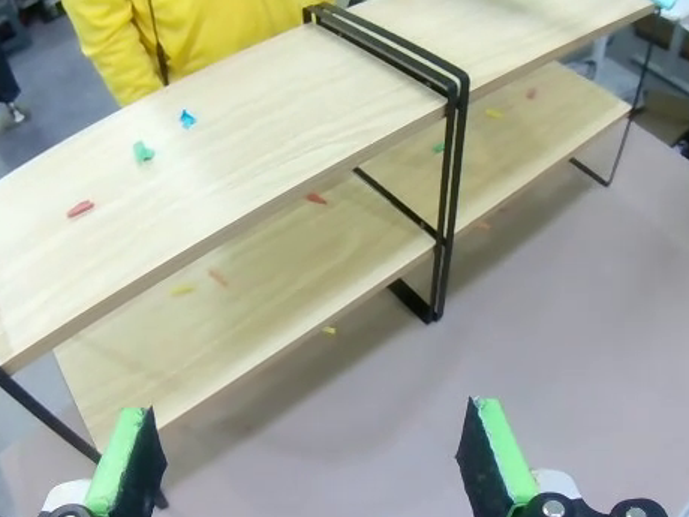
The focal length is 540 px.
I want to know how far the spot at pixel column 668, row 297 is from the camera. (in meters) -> 0.694 meters
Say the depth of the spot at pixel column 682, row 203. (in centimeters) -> 80.3 centimeters
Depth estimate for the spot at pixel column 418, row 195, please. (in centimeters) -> 61.5 centimeters
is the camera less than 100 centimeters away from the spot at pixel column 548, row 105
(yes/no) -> Yes
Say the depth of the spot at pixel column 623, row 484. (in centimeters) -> 54.3 centimeters
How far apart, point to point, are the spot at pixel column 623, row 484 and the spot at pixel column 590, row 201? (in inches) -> 17.7 inches
